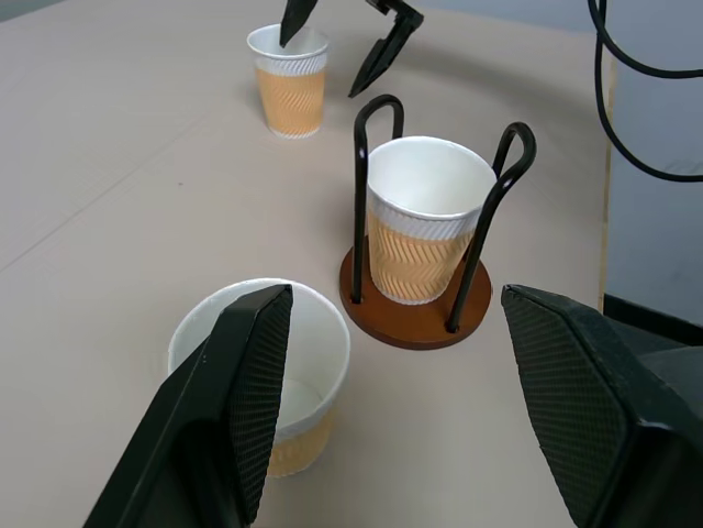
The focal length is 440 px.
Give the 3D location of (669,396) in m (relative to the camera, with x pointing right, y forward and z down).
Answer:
(0.046, 0.062, 0.019)

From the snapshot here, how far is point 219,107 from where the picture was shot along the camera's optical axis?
458 millimetres

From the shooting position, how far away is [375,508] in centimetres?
21.5

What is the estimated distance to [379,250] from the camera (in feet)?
0.85

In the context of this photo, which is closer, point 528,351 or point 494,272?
point 528,351

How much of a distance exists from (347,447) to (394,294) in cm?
9.8

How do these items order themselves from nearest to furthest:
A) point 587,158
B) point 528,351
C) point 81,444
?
point 528,351 → point 81,444 → point 587,158

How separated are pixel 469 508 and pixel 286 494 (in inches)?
3.66

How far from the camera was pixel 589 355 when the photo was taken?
6.8cm

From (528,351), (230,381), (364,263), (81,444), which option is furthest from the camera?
(364,263)

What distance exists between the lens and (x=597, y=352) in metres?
0.07

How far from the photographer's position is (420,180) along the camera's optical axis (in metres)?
0.27

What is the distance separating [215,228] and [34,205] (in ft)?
0.52

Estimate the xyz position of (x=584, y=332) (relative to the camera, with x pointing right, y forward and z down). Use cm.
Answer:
(4.0, 7.3, 1.1)

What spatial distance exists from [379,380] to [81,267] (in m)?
0.23

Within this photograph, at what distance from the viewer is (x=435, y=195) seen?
268 mm

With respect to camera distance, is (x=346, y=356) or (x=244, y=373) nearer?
(x=244, y=373)

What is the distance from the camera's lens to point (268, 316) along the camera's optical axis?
0.09 meters

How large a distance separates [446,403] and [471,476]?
0.04 m

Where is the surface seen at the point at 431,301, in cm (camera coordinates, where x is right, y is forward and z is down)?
(5.3, 29.0, 2.4)

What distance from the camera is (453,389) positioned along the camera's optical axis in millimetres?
258

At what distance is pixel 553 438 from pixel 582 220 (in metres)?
0.32

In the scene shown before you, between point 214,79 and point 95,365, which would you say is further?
point 214,79
